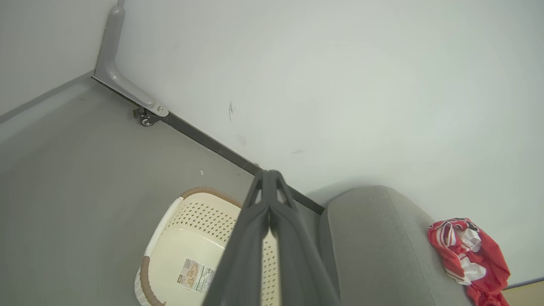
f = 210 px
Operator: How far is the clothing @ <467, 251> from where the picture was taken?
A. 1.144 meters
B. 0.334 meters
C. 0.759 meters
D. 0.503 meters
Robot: D. 0.503 meters
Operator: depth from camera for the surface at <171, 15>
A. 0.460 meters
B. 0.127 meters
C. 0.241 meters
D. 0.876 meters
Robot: A. 0.460 meters
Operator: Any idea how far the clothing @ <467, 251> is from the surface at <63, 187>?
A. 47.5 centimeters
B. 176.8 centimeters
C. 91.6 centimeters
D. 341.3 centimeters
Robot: C. 91.6 centimeters
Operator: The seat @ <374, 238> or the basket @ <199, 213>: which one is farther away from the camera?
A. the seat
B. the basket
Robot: A. the seat
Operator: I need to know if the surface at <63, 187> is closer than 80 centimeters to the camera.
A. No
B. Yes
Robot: B. Yes
